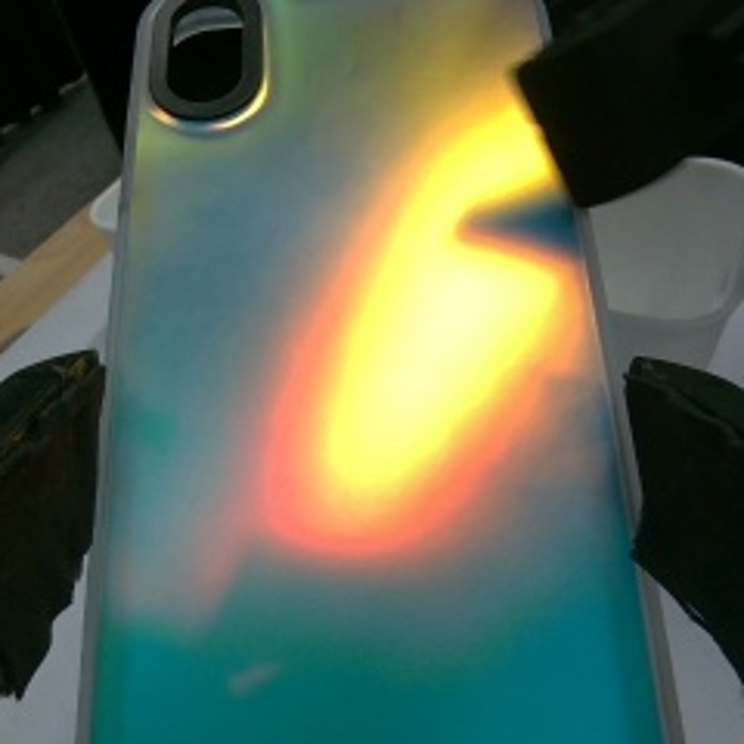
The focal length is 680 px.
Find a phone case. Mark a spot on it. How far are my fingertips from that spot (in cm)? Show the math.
Where the fingertips would meet: at (354, 417), depth ≈ 11.4 cm
Phone case: at (364, 575), depth ≈ 8.7 cm
Ahead = object depth - fingertip depth = 8.7 - 11.4 = -2.7 cm
Right of the fingertips ≈ -0.1 cm
Down from the fingertips ≈ 1.9 cm
Total distance = sqrt(ahead^2 + right^2 + down^2) = sqrt((-2.7)^2 + (-0.1)^2 + 1.9^2) = 3.3 cm
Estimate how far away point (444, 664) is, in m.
0.08
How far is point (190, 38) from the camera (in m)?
0.11
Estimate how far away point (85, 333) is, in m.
0.42
